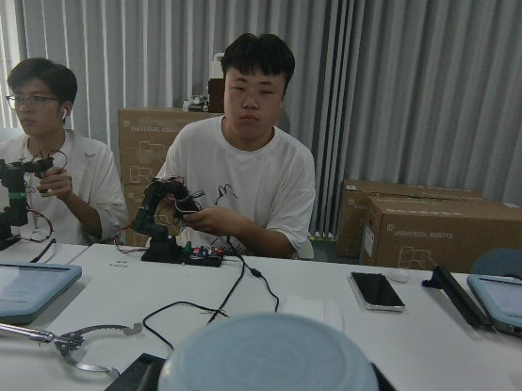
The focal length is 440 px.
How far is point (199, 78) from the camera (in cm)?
313.6
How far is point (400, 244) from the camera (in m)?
2.515
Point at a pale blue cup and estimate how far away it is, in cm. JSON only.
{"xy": [257, 382], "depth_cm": 11.1}
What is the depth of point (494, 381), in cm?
68.6
